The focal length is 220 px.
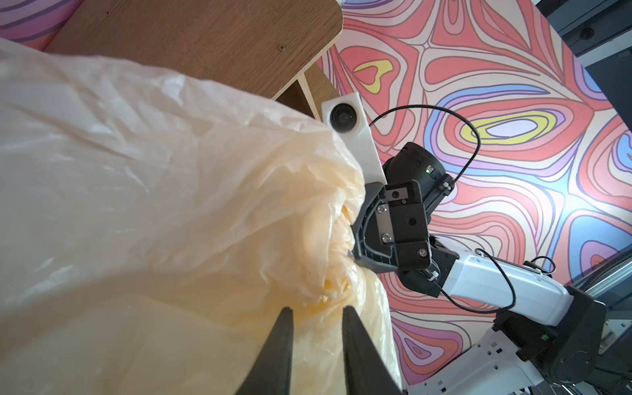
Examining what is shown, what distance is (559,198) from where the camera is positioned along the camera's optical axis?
1.984 feet

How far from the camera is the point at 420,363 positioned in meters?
0.69

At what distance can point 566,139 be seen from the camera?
58.9 centimetres

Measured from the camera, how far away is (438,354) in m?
0.68

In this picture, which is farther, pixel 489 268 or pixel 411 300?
pixel 411 300

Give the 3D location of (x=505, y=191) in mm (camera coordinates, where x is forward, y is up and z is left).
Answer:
(618, 7, -526)

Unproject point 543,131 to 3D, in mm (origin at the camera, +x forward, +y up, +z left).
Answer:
(594, 158, -608)

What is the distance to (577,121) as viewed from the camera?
582mm

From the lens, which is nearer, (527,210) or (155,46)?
(155,46)

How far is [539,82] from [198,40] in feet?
2.66

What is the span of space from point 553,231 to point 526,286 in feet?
1.67

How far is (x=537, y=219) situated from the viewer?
0.62 m

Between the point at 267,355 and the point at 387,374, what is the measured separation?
0.04m

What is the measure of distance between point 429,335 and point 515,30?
837 millimetres

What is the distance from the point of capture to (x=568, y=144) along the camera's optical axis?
1.933 ft

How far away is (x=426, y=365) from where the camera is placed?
2.244 feet

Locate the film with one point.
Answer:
(171, 205)

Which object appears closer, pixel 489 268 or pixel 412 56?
pixel 489 268
